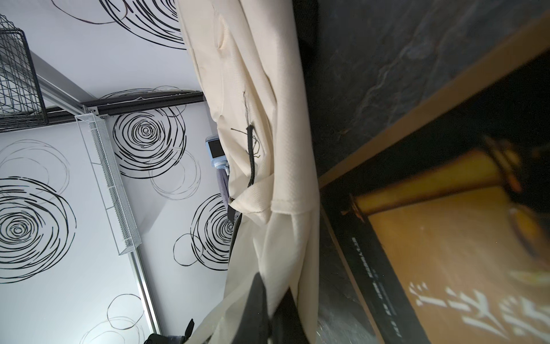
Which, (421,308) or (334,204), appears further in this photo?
(334,204)

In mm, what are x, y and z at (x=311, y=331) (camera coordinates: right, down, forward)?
(19, 68, 88)

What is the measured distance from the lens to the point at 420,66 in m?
0.084

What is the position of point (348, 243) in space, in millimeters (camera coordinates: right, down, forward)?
(57, 48, 138)

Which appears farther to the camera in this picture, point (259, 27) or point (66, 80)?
point (66, 80)

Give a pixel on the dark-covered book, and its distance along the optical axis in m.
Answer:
(446, 238), 0.078 m

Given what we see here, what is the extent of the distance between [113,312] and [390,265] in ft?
3.205

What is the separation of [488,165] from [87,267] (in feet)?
3.293

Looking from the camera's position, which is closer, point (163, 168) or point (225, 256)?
point (163, 168)

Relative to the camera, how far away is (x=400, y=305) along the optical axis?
110mm

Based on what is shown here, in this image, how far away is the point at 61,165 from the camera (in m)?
0.669

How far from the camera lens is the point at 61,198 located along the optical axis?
66.6 centimetres

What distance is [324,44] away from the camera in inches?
5.13

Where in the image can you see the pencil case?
[223, 185]

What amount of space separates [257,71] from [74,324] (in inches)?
40.50

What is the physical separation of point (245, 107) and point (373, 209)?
138mm

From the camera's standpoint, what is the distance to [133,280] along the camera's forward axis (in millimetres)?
727

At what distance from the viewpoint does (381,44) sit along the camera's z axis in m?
0.096

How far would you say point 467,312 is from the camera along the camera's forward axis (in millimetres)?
79
